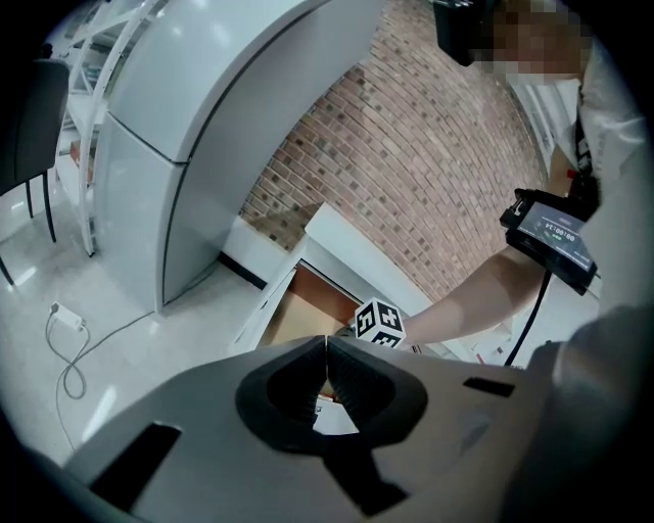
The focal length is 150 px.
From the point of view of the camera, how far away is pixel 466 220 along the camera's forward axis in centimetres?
88.7

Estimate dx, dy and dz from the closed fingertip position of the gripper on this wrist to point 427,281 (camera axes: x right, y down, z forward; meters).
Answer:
(0.799, 0.103, 0.990)

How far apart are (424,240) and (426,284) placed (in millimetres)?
386

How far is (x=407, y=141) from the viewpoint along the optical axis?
703 millimetres

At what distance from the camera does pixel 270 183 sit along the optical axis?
0.810 m

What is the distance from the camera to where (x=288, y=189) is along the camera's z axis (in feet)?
2.720

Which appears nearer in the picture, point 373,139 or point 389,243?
point 373,139

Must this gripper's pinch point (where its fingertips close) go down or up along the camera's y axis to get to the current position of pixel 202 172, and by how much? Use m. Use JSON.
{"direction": "up", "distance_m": 0.312}

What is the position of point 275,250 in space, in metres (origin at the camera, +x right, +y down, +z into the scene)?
(-0.328, -0.072, 0.962)

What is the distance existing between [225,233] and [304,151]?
2.175ft

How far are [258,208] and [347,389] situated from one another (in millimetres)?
988

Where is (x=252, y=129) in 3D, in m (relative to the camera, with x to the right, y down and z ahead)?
(-0.246, -0.445, 0.392)

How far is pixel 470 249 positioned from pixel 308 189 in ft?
4.332

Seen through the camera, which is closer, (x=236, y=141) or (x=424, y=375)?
(x=424, y=375)

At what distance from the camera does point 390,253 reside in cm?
100.2

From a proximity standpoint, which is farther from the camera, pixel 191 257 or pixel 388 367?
pixel 191 257

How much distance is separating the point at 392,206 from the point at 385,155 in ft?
0.998

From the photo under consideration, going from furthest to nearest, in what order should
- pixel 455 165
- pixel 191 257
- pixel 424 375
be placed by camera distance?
1. pixel 455 165
2. pixel 191 257
3. pixel 424 375

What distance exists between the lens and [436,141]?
26.99 inches

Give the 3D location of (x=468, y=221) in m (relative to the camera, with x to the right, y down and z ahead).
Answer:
(1.055, -0.304, 0.889)

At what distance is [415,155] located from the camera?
736mm

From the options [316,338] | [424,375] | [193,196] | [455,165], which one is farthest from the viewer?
[455,165]

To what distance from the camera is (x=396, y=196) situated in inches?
33.25

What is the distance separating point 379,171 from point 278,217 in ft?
2.150

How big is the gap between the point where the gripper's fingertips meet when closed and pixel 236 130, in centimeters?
56.3

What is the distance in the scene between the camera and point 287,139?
0.707 m

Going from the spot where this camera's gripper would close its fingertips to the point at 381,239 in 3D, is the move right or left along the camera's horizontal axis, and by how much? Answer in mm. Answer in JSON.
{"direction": "right", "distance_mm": 348}
